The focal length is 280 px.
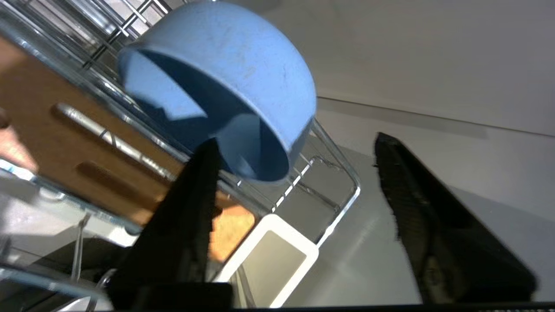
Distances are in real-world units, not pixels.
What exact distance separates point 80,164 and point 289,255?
0.608 feet

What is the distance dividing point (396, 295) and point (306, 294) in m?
0.08

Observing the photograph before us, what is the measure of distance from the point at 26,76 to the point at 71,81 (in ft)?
0.06

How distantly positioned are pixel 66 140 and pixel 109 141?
0.78 inches

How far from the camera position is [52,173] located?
150 mm

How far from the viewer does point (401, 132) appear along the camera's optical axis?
29.4 centimetres

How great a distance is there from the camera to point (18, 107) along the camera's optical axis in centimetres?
13.8

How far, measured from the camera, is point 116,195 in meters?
0.16

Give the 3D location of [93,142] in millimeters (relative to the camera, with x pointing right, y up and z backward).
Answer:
(-102, 9, -155)

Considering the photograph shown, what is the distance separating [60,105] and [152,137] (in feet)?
0.15

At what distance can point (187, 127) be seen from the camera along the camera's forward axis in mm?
219

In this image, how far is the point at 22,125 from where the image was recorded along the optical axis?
5.53 inches

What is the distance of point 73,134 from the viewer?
5.92 inches

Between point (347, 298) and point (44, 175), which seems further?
point (347, 298)

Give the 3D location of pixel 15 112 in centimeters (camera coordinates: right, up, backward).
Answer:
(-12.9, 2.3, -13.8)

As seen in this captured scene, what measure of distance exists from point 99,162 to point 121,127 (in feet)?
0.08

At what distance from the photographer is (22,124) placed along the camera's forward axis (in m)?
0.14

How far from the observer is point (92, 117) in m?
0.15

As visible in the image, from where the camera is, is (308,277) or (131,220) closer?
(131,220)

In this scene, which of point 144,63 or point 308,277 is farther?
point 308,277

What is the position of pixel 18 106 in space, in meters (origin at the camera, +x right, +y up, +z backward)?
(-0.127, 0.026, -0.138)
